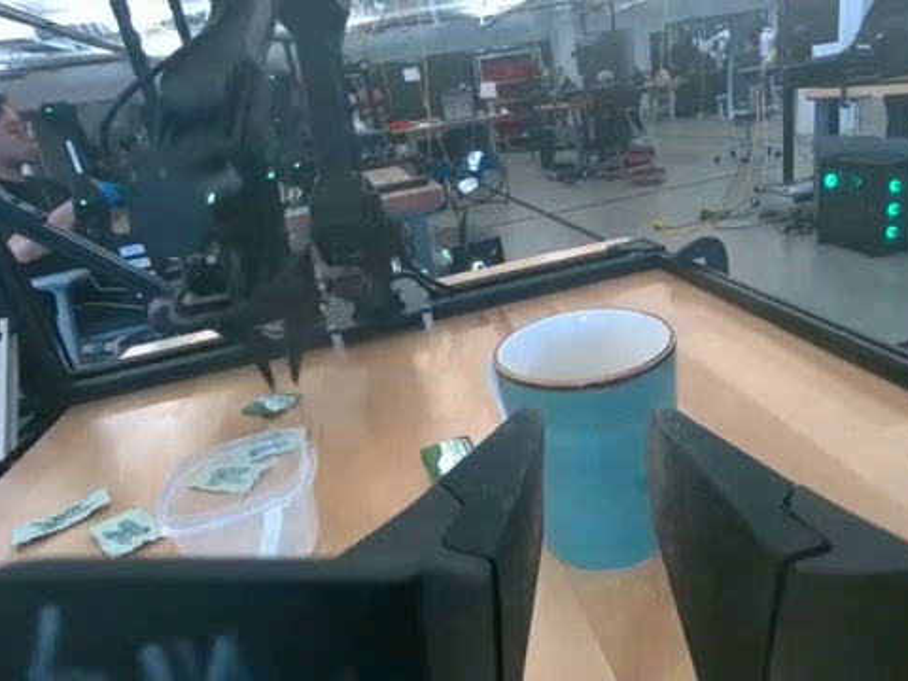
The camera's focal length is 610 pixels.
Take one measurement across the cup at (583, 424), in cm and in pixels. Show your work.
Actual span: about 14.2 cm
Edge pixels: (583, 311), (583, 568)
Span in the image = 568 - 311 = 257 px
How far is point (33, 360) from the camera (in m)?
0.640
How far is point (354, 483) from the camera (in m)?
0.443
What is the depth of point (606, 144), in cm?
468.1
